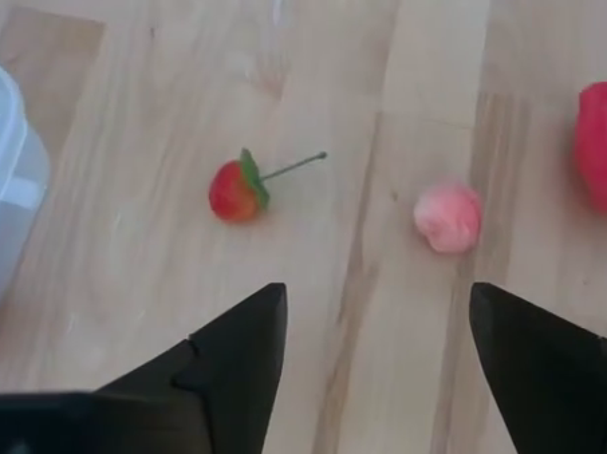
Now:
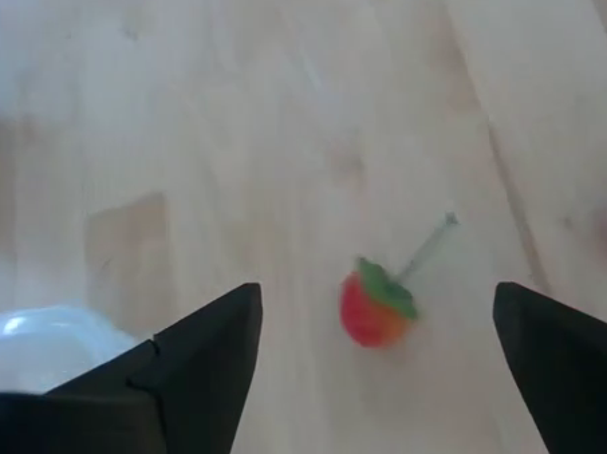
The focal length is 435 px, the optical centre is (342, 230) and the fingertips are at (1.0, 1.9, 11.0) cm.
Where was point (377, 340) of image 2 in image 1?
[229, 215]
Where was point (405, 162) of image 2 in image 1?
[311, 103]
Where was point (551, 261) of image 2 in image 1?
[373, 217]
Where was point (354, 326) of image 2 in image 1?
[216, 199]
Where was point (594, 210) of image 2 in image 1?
[413, 195]
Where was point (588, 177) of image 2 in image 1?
[421, 174]
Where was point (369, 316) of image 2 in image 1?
[232, 193]
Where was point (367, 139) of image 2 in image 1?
[292, 75]
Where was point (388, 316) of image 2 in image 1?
[246, 199]
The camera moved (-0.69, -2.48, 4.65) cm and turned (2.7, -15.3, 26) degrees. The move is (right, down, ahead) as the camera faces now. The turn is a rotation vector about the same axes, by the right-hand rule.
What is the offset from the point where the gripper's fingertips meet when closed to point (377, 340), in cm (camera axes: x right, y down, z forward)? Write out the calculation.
Match in image 1: (229, 215)
Lens distortion: small
With the camera's turn undone = (229, 215) rotated by (-2.7, 15.3, -26) degrees = (353, 259)
Parallax in y = 259 - 340 = -81 px
Pixels from centre = 259 - 230 = 29 px
Depth = (focal length * move down - pixels from centre * move ahead) / parallax = (435 * (-2.48) - 29 * 4.65) / (-81) = (-1078.8 - 134.85) / (-81) = -1213.65 / (-81) = 15.0 cm
Right of the camera = (x - centre x) * depth / focal length = (377 - 342) * 15.0 / 435 = 1.2 cm
Down from the camera = (y - centre y) * depth / focal length = (340 - 230) * 15.0 / 435 = 3.8 cm
From the fingertips = (right, down, depth) - fingertips = (1.2, 3.8, 15.0) - (1.0, 1.9, 11.0) = (0.2, 1.9, 4.0) cm
Would closing now pinch that exact spot? no
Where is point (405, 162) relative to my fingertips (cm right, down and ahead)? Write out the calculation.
Match in image 1: (311, 103)
Lens distortion: small
With the camera's turn undone = (311, 103) rotated by (-2.7, 15.3, -26) degrees = (376, 125)
Parallax in y = 125 - 162 = -37 px
Pixels from centre = 125 - 230 = -105 px
Depth = (focal length * move down - pixels from centre * move ahead) / parallax = (435 * (-2.48) - (-105) * 4.65) / (-37) = (-1078.8 - (-488.25)) / (-37) = -590.55 / (-37) = 16.0 cm
Right of the camera = (x - centre x) * depth / focal length = (405 - 342) * 16.0 / 435 = 2.3 cm
Down from the camera = (y - centre y) * depth / focal length = (162 - 230) * 16.0 / 435 = -2.5 cm
From the fingertips = (right, down, depth) - fingertips = (2.3, -2.5, 16.0) - (1.0, 1.9, 11.0) = (1.3, -4.4, 5.0) cm
Would closing now pinch that exact spot? no
